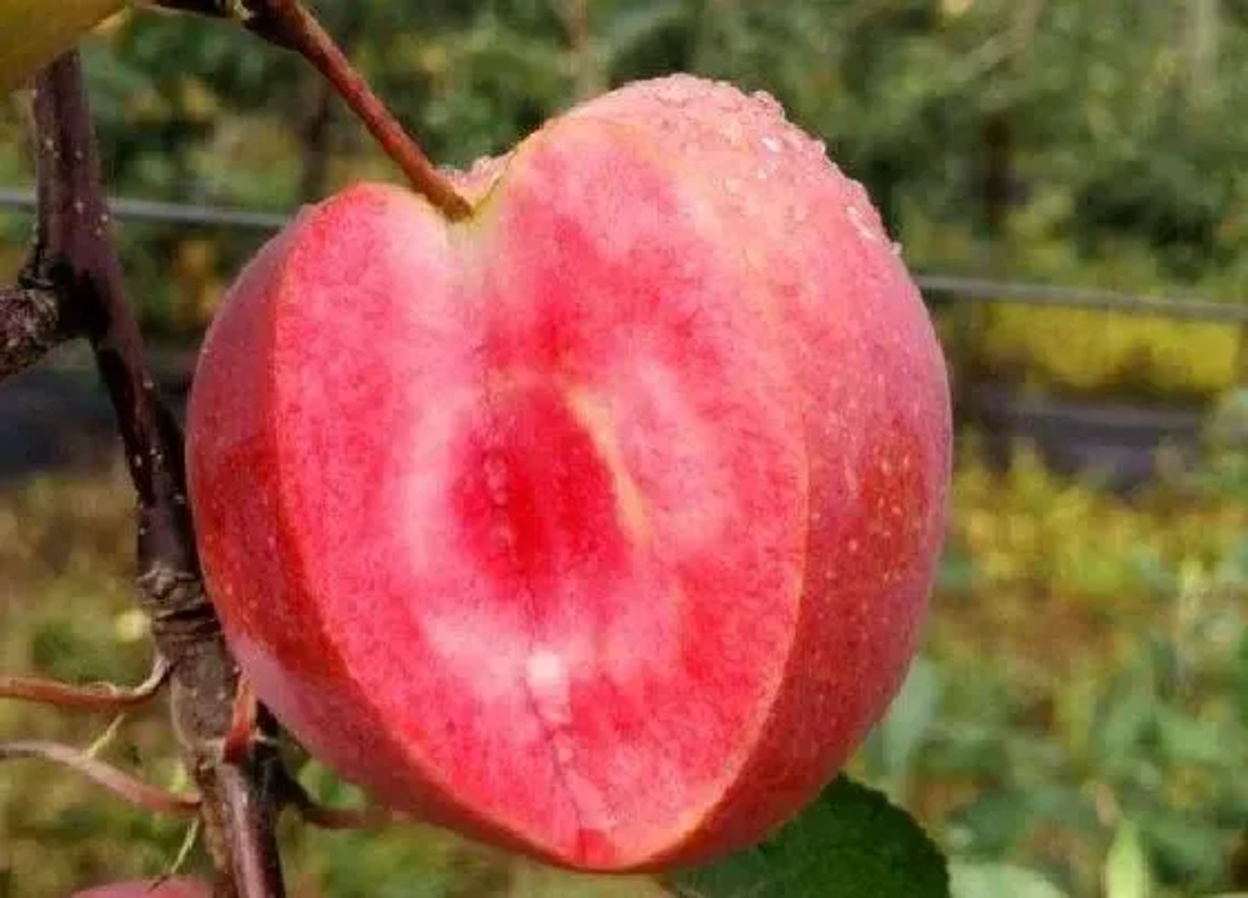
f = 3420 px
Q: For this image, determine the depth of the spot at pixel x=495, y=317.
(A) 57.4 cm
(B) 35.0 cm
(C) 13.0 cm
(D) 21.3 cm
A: (B) 35.0 cm
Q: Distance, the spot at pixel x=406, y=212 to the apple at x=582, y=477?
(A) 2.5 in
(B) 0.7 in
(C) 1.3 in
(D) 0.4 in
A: (C) 1.3 in
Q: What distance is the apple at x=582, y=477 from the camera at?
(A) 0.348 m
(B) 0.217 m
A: (A) 0.348 m
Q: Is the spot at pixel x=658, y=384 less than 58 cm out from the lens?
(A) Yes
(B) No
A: (A) Yes
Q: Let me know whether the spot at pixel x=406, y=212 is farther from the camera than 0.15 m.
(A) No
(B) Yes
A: (B) Yes
